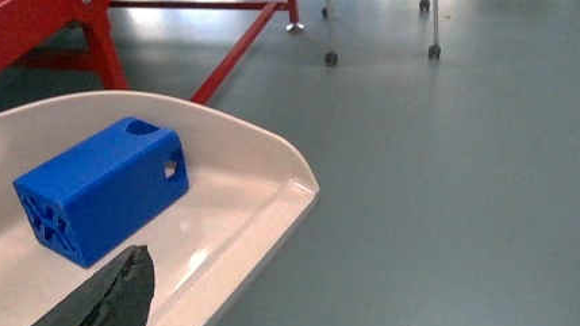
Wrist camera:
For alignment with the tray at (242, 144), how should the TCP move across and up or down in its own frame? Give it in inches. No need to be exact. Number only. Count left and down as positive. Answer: (2, 4)
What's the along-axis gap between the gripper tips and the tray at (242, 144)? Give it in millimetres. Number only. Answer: 213
